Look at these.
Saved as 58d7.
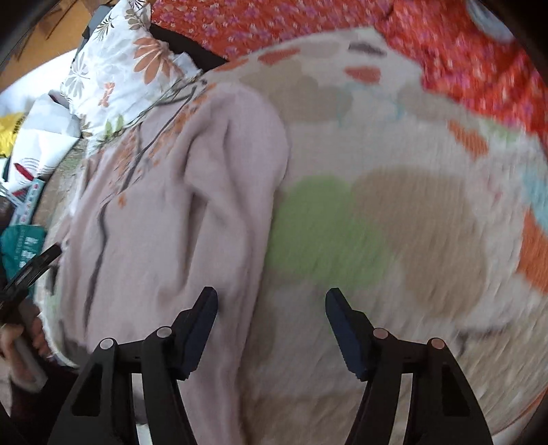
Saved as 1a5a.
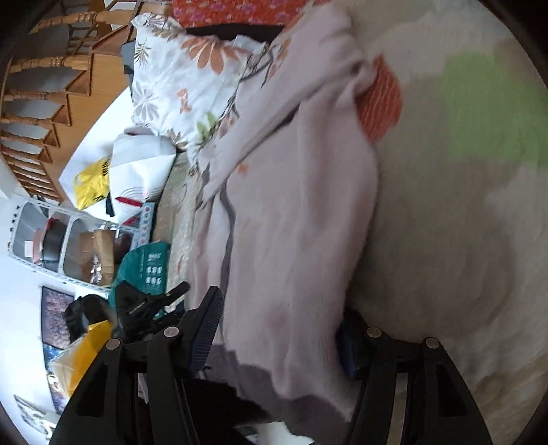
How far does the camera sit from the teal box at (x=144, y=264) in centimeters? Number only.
71.4
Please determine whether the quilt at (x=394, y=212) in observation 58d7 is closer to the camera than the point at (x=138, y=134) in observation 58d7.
Yes
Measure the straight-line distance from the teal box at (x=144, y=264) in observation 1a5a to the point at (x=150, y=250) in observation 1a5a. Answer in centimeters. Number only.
6.1
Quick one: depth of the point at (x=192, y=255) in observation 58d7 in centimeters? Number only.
16.0
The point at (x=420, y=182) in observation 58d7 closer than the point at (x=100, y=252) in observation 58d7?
Yes
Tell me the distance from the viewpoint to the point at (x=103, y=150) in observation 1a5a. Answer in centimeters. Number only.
87.2
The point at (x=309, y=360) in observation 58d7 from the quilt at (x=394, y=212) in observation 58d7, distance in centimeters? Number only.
11.5
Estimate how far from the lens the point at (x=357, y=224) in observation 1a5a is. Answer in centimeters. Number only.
10.2
